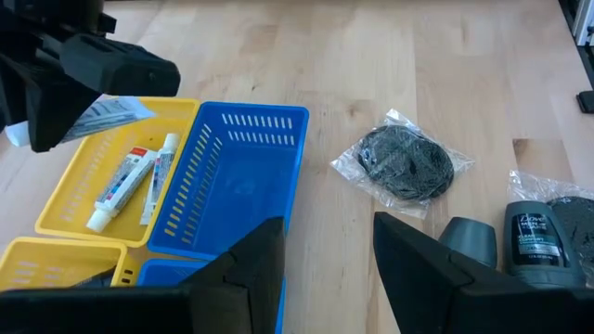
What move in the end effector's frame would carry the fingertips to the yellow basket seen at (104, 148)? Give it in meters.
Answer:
left: 0.219, down: 0.032, forward: 0.209
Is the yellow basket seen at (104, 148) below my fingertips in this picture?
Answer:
no
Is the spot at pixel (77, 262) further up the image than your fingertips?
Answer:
no
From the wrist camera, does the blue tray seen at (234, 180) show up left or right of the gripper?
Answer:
left
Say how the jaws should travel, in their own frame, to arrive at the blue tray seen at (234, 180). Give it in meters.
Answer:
left: 0.080, down: 0.064, forward: 0.199
